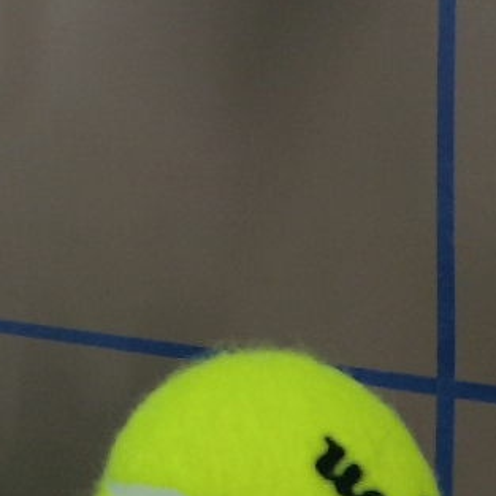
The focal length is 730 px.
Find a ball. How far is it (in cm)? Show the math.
Location: (257, 444)
Edges: (113, 444), (415, 444)
Size in pixels = 415 - 113 = 302 px
Physical size ≈ 5.5 cm
Distance from the camera = focal length * physical size / size in pixels = 730 * 5.5 / 302 = 13.3 cm
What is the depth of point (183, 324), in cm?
48.7
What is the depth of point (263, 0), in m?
0.494
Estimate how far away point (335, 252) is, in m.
0.454
